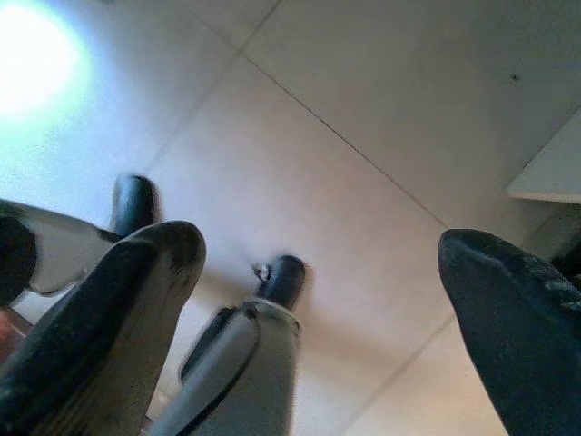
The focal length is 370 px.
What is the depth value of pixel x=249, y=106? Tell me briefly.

Looks like 61.0 centimetres.

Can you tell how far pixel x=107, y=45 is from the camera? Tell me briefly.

That's 61.8 centimetres.

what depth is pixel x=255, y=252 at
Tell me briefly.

63.2 centimetres from the camera.

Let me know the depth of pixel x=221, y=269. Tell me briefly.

Pixel x=221, y=269 sits about 64.1 centimetres away.

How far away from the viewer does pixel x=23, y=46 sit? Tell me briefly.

Depth: 63.8 centimetres.

